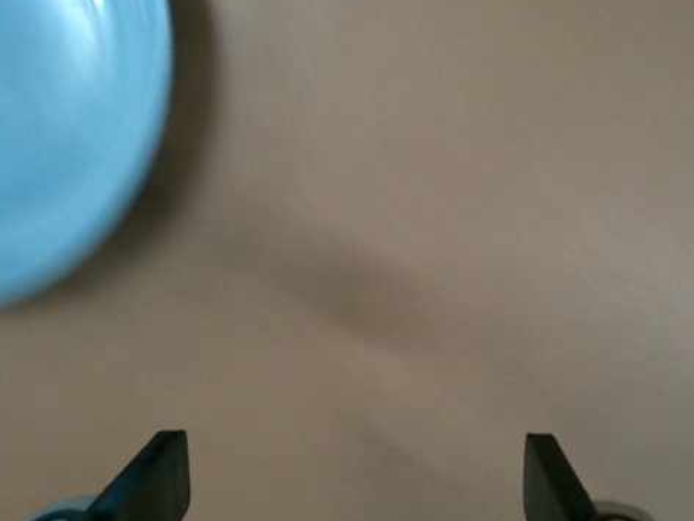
> how much do we shift the wrist sideways to center the fingers on the blue plate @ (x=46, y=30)
left 12.1cm
> How far is it, along the gripper's heading, from the fingertips to the blue plate?
6.3cm
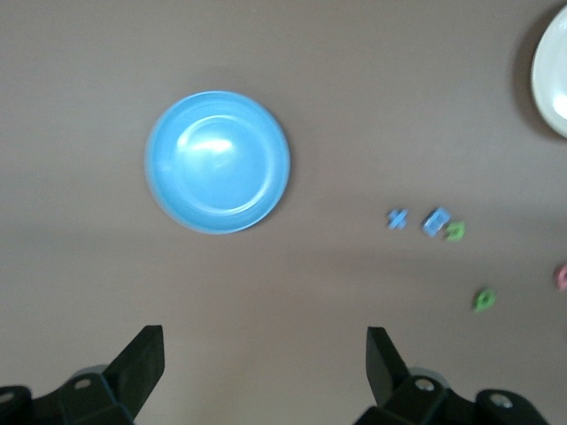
> how much do we shift the wrist sideways to center the fingers on the blue plate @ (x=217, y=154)
left 9.1cm
> How far is it, along the gripper's heading, from the fingertips to the blue plate?
34.8cm
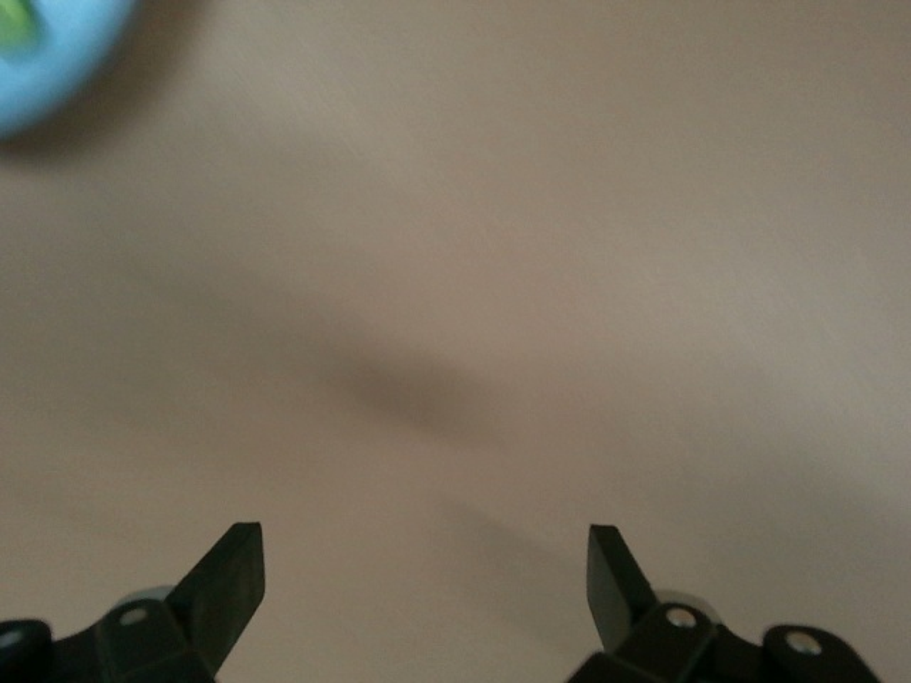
> how much do we shift the wrist sideways to center the fingers on the blue plate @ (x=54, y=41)
left 14.6cm
> How far is it, along the gripper's heading, from the fingertips to the blue plate?
6.3cm
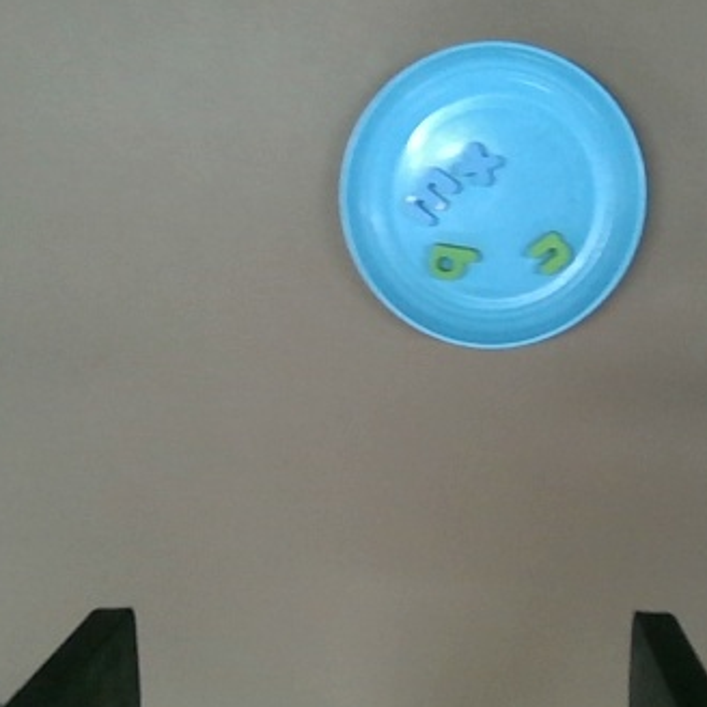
> how much do we shift the wrist sideways to center the fingers on the blue plate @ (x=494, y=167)
right 4.9cm
> How far is it, along the gripper's heading, from the fingertips to the blue plate?
41.0cm
